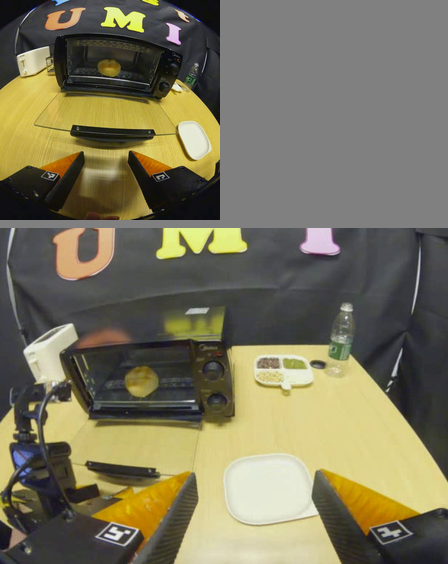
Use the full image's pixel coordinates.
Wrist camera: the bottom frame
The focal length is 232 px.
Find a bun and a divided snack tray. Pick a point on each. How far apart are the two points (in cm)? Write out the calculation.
Bun: pixel (141, 381), depth ≈ 46.4 cm
Divided snack tray: pixel (283, 370), depth ≈ 62.0 cm
Gap in the image plane ≈ 32.7 cm
Depth gap = 62.0 - 46.4 = 15.6 cm
Straight-line distance = √(gap in the image plane² + depth gap²) = √(32.7² + 15.6²) = 36.2 cm
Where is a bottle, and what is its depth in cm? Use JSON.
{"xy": [341, 337], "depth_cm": 56.0}
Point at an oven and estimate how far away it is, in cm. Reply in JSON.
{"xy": [214, 381], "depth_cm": 42.2}
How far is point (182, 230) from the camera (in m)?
0.675
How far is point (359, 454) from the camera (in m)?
0.389
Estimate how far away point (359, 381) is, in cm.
59.5
